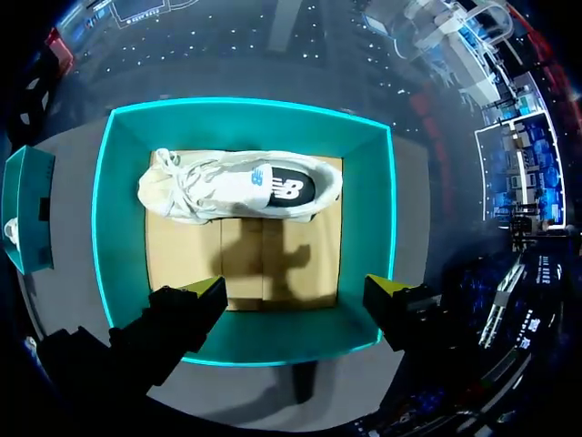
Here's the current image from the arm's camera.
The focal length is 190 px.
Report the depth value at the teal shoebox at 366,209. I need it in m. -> It's 0.270 m away.
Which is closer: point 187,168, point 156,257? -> Point 187,168, it seems.
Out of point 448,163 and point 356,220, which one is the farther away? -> Farther: point 448,163
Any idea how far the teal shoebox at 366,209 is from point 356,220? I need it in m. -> I'd say 0.032 m.
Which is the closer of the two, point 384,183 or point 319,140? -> It's point 384,183.
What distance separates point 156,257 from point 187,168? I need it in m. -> Best guess: 0.180 m.
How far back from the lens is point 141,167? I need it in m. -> It's about 0.234 m away.
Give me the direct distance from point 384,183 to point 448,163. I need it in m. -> Straight line: 0.461 m.
